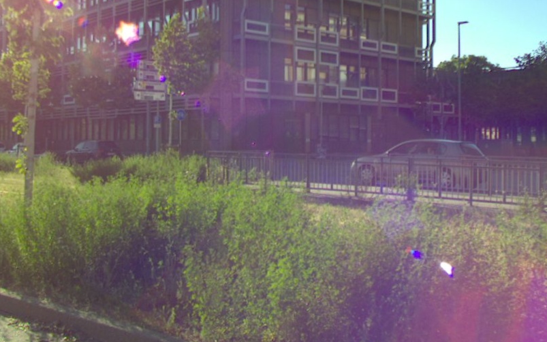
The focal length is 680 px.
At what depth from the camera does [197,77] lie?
73.8 ft

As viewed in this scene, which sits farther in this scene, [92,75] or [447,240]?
[92,75]

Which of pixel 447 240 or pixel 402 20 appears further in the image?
pixel 402 20

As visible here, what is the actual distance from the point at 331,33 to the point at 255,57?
7.49 metres

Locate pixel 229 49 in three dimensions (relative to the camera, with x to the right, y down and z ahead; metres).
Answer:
(-3.06, -8.30, 47.15)

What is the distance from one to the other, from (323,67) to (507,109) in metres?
14.4

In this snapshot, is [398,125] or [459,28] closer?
[459,28]

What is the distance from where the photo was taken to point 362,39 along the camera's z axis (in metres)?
57.6

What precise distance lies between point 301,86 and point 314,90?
1.10 meters

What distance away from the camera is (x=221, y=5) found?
47.0 meters

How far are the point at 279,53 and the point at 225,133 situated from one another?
7592 mm

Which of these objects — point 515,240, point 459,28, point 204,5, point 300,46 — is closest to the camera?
point 515,240

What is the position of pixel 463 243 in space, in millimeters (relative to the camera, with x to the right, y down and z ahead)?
(2704, 988, 10004)

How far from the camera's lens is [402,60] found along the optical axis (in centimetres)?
5886

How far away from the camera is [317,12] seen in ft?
168

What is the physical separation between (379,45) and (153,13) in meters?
18.9

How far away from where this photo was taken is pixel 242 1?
4759cm

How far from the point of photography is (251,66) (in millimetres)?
48369

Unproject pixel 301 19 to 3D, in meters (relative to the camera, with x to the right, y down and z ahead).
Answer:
(2.16, -11.47, 52.47)

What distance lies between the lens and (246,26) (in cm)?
4670

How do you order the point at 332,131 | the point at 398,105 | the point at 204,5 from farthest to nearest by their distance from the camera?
the point at 398,105, the point at 332,131, the point at 204,5

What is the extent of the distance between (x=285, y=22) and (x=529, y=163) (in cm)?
4177

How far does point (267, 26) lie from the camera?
157ft
